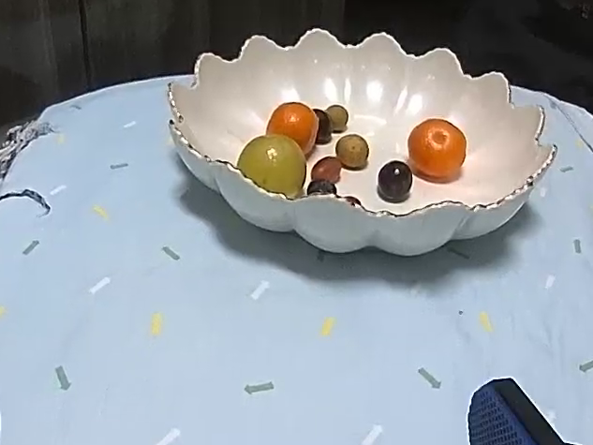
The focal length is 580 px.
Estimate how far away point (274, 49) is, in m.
0.504
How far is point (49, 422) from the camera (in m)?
0.262
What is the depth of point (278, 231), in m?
0.389
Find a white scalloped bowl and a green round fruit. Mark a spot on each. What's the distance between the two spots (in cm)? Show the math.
White scalloped bowl: at (388, 87), depth ≈ 50.1 cm
Green round fruit: at (274, 163), depth ≈ 37.9 cm
Gap in the image plane ≈ 14.2 cm
Depth gap = 50.1 - 37.9 = 12.2 cm
Total distance = √(gap in the image plane² + depth gap²) = √(14.2² + 12.2²) = 18.7 cm
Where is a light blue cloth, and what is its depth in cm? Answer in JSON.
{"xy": [231, 412], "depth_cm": 27.2}
